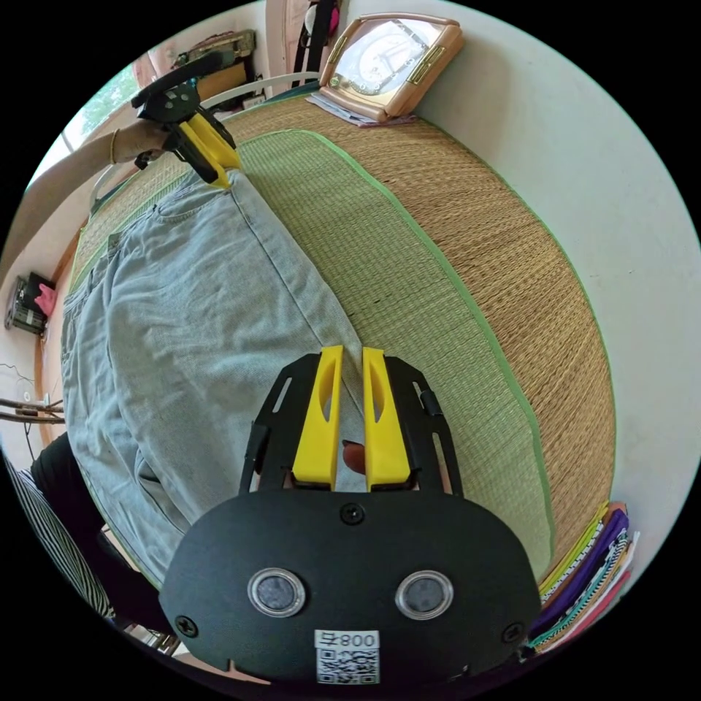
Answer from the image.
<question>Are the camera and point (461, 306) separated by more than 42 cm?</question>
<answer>no</answer>
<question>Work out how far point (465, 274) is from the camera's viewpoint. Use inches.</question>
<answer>approx. 8.4 in</answer>
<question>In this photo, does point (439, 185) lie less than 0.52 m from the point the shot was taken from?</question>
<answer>yes</answer>
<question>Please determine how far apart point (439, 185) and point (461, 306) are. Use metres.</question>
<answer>approx. 0.211 m</answer>
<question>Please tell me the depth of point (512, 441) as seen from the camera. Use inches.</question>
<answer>approx. 7.4 in</answer>
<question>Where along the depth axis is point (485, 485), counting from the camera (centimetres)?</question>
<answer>approx. 18.0 cm</answer>
